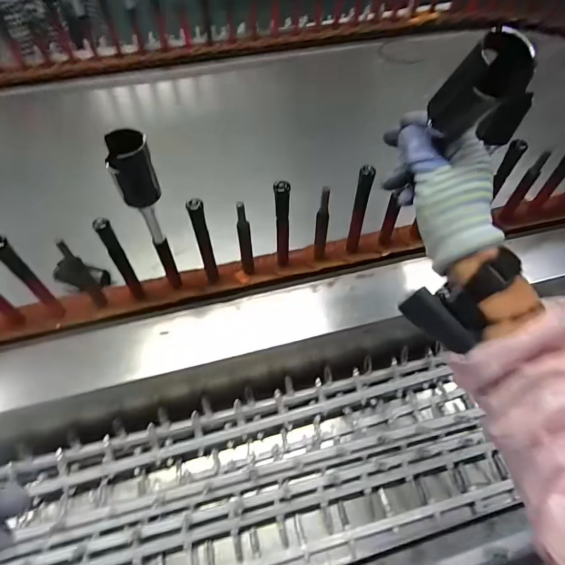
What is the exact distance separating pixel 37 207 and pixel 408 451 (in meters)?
1.14

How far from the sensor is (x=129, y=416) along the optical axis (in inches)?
22.78

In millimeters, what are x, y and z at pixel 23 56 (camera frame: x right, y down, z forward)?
(-566, -495, 846)

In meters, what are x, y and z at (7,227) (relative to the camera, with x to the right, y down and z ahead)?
(-0.769, -0.153, 1.081)

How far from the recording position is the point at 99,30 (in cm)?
83.5

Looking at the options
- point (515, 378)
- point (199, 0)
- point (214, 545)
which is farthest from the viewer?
point (199, 0)

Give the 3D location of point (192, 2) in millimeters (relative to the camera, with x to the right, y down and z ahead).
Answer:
(-199, -621, 858)

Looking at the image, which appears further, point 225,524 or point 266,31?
point 266,31

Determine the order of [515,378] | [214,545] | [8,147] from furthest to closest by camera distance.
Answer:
1. [8,147]
2. [214,545]
3. [515,378]

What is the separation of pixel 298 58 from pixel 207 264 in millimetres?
717

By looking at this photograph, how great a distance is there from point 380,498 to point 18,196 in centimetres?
115.1

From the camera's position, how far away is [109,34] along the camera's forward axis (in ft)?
2.78

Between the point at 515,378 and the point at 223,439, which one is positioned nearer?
the point at 515,378

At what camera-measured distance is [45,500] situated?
559mm

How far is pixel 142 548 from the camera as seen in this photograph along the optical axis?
515 mm

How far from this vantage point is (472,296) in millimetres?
307

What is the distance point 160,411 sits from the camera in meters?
0.58

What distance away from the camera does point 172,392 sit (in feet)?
1.96

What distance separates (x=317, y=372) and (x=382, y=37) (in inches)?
32.48

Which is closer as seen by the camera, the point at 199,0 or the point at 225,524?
the point at 225,524

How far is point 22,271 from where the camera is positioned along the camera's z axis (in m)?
0.44

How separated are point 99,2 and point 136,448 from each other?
874 millimetres

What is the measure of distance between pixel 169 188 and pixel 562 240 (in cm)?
95.0
